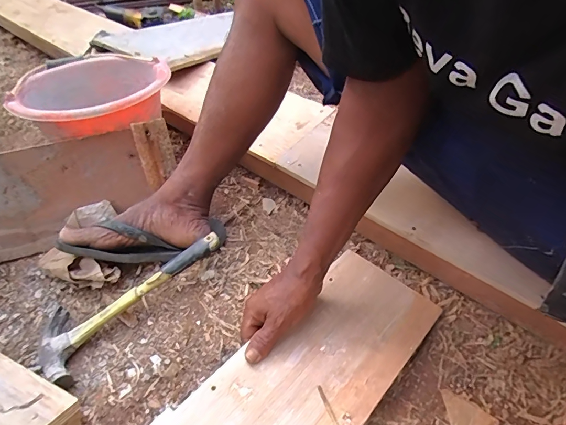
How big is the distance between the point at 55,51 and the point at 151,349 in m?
1.712

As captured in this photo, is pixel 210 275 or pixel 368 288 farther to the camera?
pixel 210 275

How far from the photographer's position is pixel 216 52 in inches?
37.70

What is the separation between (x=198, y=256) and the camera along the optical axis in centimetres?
57.3

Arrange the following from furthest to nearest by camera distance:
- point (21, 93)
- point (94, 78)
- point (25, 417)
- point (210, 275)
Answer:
point (94, 78) > point (21, 93) > point (210, 275) > point (25, 417)

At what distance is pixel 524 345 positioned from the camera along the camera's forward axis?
0.501 m

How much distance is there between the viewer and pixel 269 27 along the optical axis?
1.671 ft

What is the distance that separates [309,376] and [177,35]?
1141 mm

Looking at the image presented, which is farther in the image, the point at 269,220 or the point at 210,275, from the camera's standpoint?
the point at 269,220

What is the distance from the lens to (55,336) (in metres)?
0.542

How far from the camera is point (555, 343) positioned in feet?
1.618

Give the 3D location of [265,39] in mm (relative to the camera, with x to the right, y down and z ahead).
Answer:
(-24, -239, 518)

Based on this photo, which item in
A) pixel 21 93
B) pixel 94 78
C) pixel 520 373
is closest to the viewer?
pixel 520 373

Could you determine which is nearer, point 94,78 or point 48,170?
point 48,170

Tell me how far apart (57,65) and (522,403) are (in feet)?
3.385

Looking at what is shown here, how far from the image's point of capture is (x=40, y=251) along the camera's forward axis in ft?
2.198

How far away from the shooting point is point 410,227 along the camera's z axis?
21.54 inches

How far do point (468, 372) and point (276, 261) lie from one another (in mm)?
307

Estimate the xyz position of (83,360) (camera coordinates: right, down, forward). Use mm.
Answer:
(-280, 206, 519)

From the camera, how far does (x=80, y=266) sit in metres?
0.607

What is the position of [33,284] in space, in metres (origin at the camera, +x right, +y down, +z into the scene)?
(-0.428, 0.123, 0.634)

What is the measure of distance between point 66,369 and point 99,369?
0.042 meters

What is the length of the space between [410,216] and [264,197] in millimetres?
289
